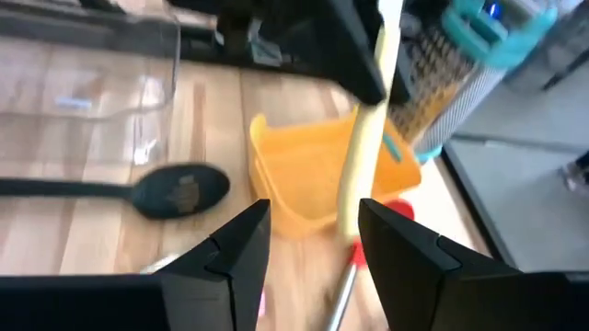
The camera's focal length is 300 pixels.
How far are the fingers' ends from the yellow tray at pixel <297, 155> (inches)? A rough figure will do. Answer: 12
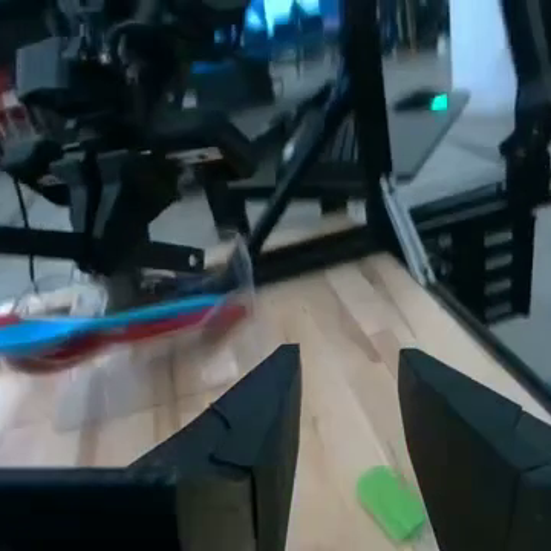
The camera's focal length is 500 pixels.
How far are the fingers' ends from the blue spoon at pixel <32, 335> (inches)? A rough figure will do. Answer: 16
